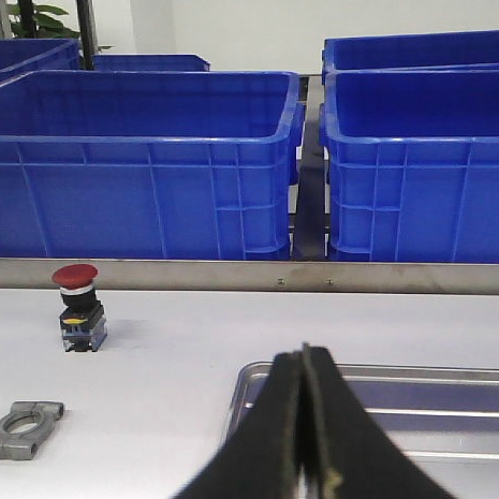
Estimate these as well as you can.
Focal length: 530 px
### The tray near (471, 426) — left of the gripper or not? (Y/N)
N

### Along the gripper's forward direction, how far do the fingertips have left to the tray?
approx. 22.6 centimeters

